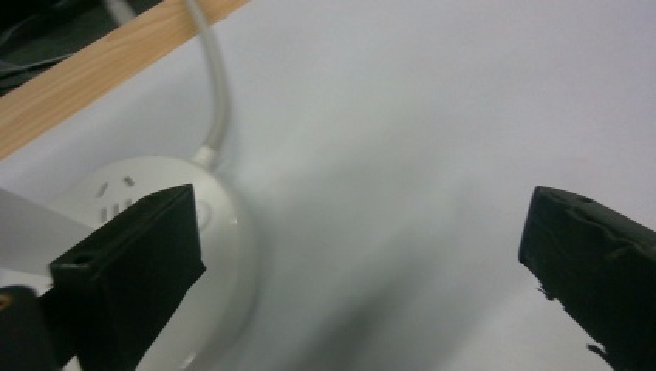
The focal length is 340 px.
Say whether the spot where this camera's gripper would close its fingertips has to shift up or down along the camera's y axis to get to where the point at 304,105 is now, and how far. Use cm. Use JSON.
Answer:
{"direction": "up", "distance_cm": 5.8}

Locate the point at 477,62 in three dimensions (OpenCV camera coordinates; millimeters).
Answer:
(94, -78, 211)

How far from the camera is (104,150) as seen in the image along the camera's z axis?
8.65 inches

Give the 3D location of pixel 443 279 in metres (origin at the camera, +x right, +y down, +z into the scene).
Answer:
(0.055, 0.044, 0.159)

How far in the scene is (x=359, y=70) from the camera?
0.220 meters

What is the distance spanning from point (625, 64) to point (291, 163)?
8.07 inches

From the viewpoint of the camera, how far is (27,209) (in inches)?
4.08

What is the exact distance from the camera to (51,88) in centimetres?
28.1

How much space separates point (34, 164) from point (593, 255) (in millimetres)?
295

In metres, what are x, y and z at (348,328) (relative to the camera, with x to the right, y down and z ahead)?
(0.010, 0.066, 0.155)

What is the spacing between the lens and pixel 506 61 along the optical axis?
20.8cm

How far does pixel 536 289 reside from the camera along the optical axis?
0.152m

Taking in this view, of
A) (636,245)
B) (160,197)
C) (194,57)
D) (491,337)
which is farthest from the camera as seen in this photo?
(194,57)

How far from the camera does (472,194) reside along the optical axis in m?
0.175

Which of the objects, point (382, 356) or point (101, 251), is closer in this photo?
point (101, 251)

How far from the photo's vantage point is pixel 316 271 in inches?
6.64

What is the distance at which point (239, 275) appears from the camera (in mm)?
146

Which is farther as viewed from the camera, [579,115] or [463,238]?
[579,115]

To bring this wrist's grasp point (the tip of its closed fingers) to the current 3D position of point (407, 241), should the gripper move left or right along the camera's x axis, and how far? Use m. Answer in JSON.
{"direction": "right", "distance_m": 0.030}

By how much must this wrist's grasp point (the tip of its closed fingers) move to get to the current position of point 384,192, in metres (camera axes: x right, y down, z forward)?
(0.021, -0.004, 0.068)

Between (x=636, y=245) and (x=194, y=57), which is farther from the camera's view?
(x=194, y=57)

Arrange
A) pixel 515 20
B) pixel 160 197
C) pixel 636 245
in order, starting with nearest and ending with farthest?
1. pixel 636 245
2. pixel 160 197
3. pixel 515 20

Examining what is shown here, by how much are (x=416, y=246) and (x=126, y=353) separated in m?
0.133

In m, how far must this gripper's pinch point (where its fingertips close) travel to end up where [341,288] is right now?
0.066

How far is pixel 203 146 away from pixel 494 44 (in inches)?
7.54

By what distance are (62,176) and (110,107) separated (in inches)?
2.23

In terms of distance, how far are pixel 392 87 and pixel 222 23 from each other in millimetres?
145
